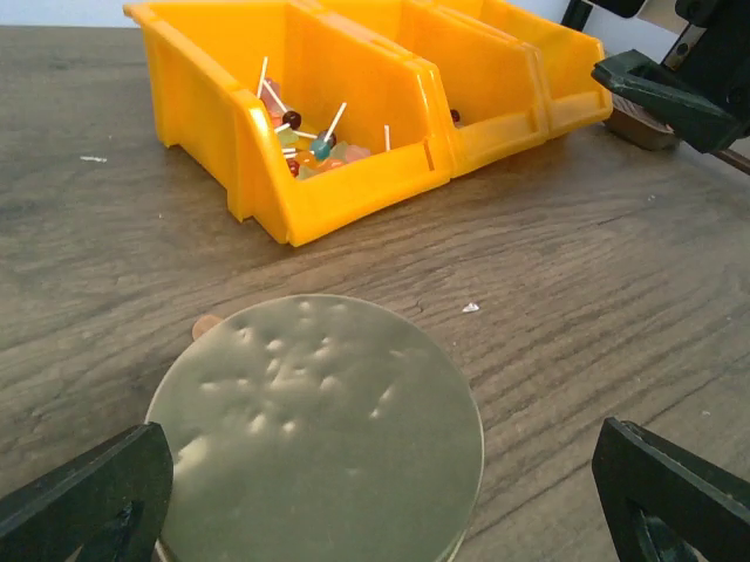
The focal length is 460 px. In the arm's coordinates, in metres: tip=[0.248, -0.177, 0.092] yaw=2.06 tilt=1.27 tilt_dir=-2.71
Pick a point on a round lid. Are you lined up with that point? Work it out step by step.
Round lid: at (321, 424)
Where the gripper would land if lowered straight down: (372, 477)
Offset right in the image ≈ -0.013 m
Offset up in the image ≈ 0.012 m
Image right, in the arm's axes = (cos(yaw), sin(yaw)) = (cos(2.06), sin(2.06)) = (-0.470, 0.883)
Image up, in the arm's axes = (-sin(yaw), cos(yaw)) = (-0.883, -0.470)
Move = offset right * image right + offset up * image up = -0.013 * (-0.470, 0.883) + 0.012 * (-0.883, -0.470) = (-0.004, -0.017) m
Goal = tip + move = (0.248, -0.177) + (-0.004, -0.017) = (0.244, -0.194) m
Length of the move = sqrt((-0.004)^2 + (-0.017)^2) = 0.017 m
Lined up (within 0.02 m)? 0.017 < 0.02, so yes
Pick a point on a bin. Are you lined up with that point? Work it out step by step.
Bin: at (319, 61)
Where the gripper would land if lowered straight down: (372, 477)
Offset right in the image ≈ -0.040 m
Offset up in the image ≈ 0.294 m
Image right, in the arm's axes = (cos(yaw), sin(yaw)) = (cos(2.06), sin(2.06)) = (-0.470, 0.883)
Image up, in the arm's axes = (-sin(yaw), cos(yaw)) = (-0.883, -0.470)
Move = offset right * image right + offset up * image up = -0.040 * (-0.470, 0.883) + 0.294 * (-0.883, -0.470) = (-0.241, -0.173) m
Goal = tip + move = (0.248, -0.177) + (-0.241, -0.173) = (0.007, -0.350) m
Length of the move = sqrt((-0.241)^2 + (-0.173)^2) = 0.297 m
Lined up (within 0.02 m)? 0.297 >= 0.02, so no
